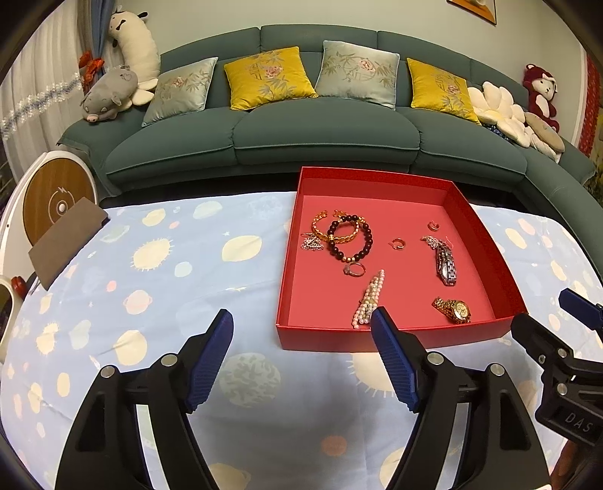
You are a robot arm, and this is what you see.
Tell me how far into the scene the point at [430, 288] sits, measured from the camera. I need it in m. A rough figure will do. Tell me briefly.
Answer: The point at [430, 288] lies at roughly 0.23m from the camera.
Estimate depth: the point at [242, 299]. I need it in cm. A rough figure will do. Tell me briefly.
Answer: The point at [242, 299] lies at roughly 23cm from the camera.
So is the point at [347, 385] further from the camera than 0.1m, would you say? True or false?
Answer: true
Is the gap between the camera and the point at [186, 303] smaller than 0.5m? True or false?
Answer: true
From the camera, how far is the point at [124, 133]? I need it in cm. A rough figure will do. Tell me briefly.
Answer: Looking through the camera, the point at [124, 133] is about 85cm away.
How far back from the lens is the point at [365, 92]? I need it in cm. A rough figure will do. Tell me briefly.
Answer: The camera sees the point at [365, 92] at a depth of 92cm.
